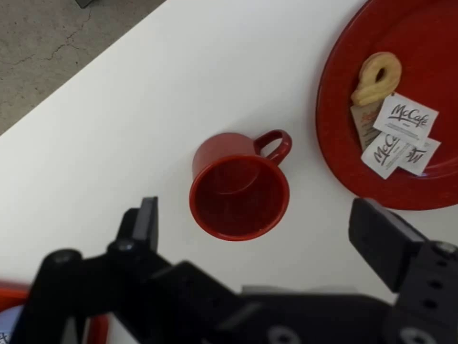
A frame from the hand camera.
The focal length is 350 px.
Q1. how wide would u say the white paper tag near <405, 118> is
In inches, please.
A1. 1.5 inches

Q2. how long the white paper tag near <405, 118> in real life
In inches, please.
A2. 2.2 inches

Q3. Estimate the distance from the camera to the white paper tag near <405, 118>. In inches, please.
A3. 13.7 inches

